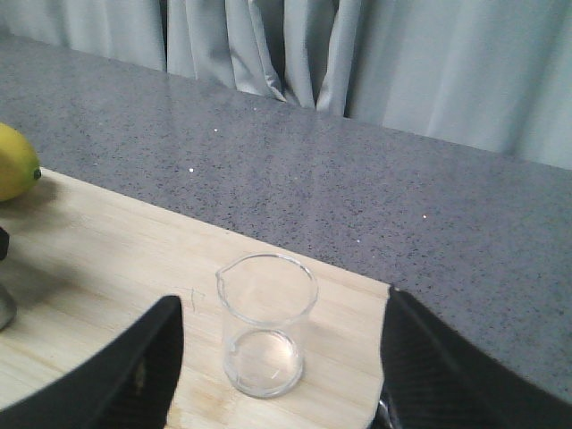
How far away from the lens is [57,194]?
14.10 inches

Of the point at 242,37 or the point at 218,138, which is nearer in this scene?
the point at 218,138

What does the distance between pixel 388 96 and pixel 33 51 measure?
1.824 ft

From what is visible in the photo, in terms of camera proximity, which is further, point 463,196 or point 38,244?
point 463,196

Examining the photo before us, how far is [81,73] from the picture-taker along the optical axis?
2.086 ft

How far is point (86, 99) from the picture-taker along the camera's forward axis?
563 mm

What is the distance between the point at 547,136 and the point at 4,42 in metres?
0.820

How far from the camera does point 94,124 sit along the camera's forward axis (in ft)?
1.666

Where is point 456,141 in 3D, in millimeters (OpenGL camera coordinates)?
(214, 81, -563)

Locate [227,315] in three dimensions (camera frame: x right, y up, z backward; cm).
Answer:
(-2.9, -5.2, -20.5)

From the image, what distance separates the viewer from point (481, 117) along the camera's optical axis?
1.765 ft

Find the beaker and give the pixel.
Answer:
(264, 326)

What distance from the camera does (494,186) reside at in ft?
1.561

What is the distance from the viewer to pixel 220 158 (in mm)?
473

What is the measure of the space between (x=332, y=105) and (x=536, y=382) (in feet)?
1.355

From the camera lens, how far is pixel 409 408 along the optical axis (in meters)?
0.097

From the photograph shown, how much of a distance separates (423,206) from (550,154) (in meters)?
0.226

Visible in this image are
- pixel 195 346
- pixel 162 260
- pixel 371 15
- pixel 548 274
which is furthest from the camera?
pixel 371 15
